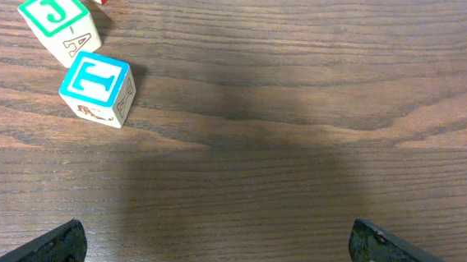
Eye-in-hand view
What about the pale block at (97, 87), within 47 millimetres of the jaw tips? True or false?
false
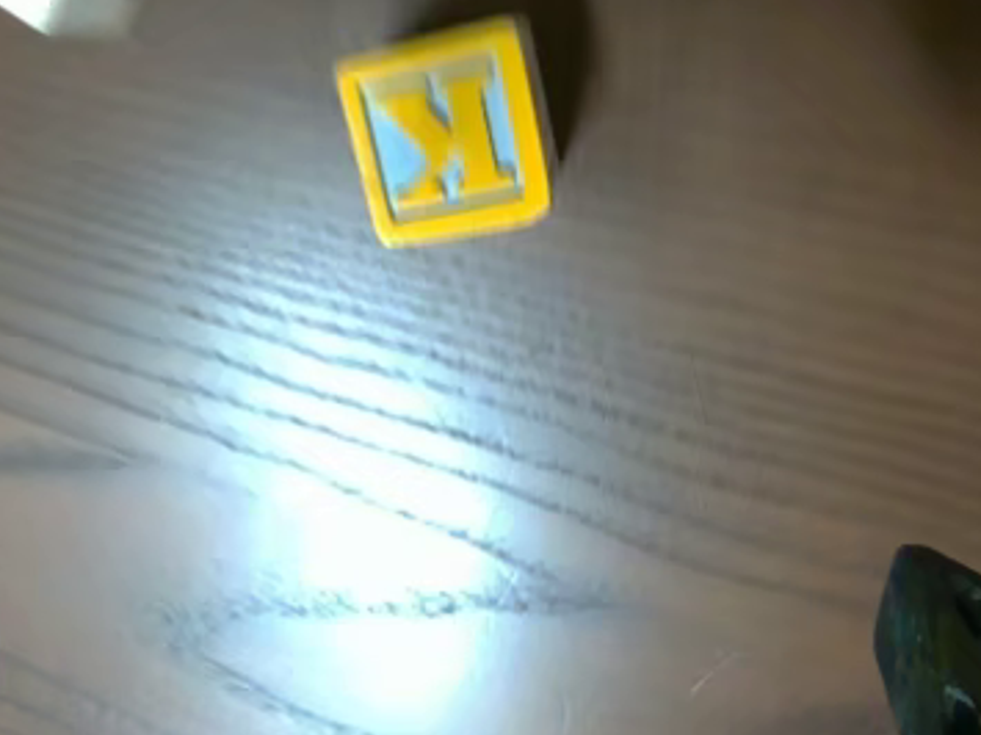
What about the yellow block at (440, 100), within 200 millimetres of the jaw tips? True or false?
true
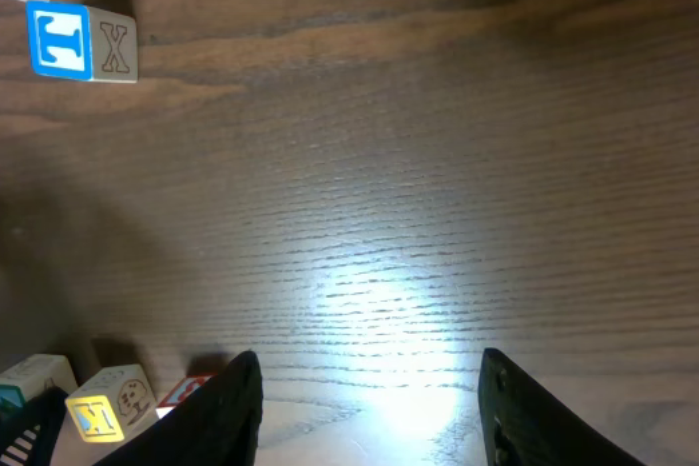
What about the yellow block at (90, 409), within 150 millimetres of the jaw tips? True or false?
false
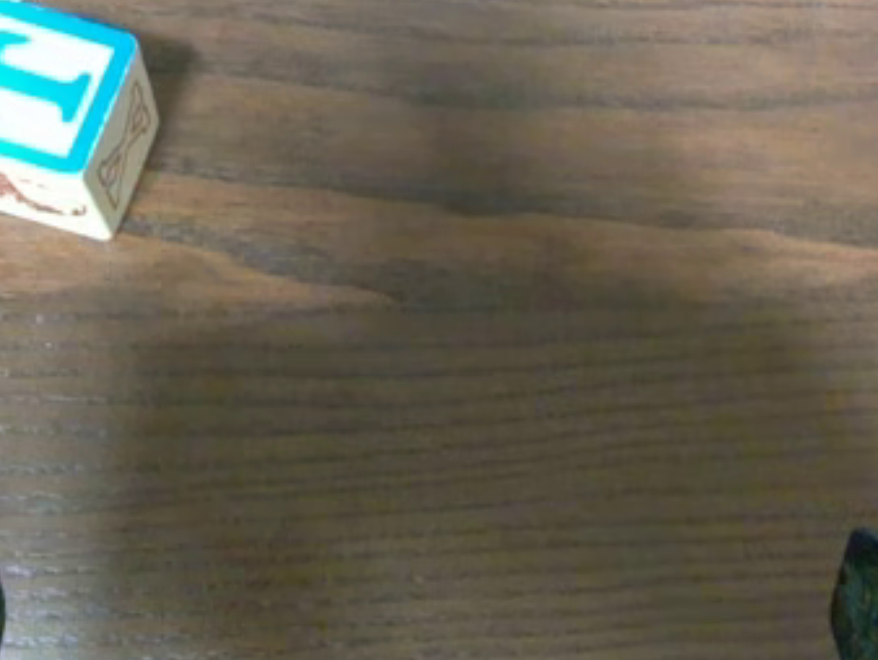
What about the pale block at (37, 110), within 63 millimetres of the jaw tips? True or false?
false
